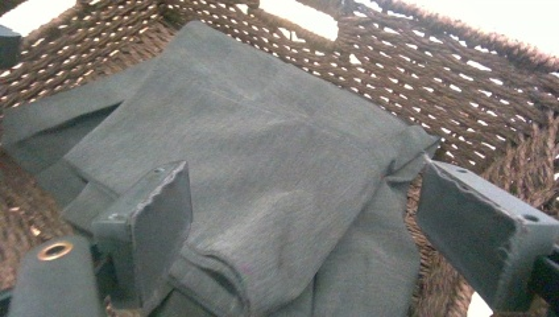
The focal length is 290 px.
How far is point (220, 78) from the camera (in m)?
0.244
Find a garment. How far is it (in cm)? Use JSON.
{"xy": [303, 159], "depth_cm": 20.4}
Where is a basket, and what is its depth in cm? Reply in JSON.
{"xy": [468, 83], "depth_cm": 19.2}
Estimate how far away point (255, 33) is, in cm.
27.3
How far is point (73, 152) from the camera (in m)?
0.203
